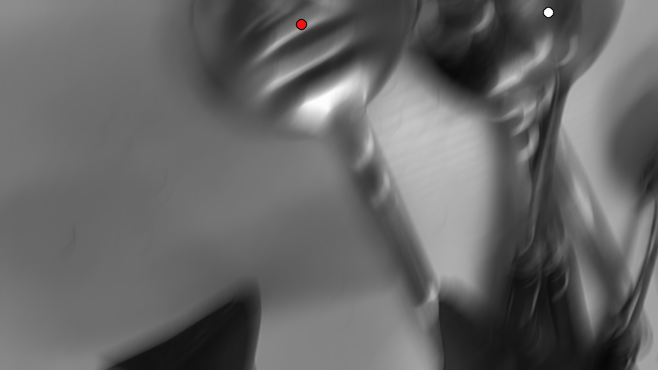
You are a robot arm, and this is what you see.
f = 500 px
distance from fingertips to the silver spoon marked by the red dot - 3.1 in
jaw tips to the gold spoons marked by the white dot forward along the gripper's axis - 1.2 in
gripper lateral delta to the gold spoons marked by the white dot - right: 1.9 in
